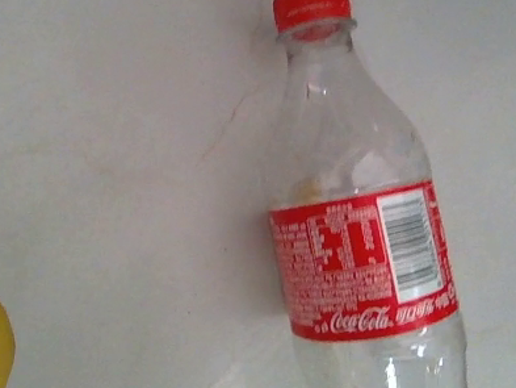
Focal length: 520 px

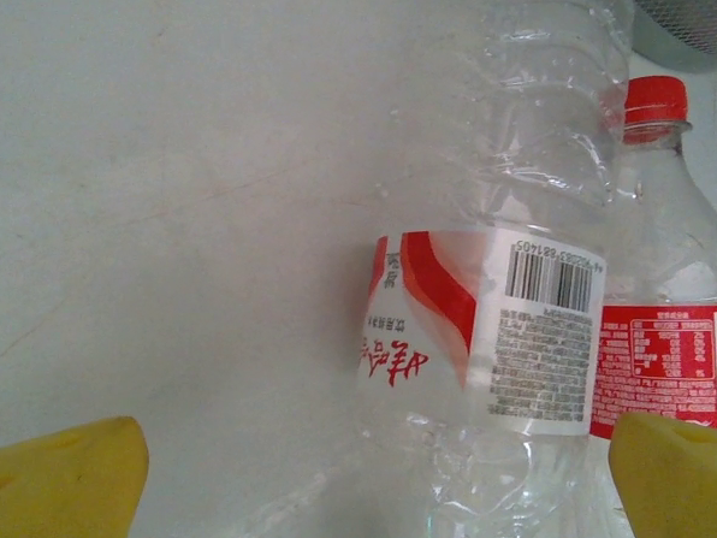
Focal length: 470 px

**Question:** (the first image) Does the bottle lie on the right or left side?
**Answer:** right

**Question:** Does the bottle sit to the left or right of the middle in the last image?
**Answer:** right

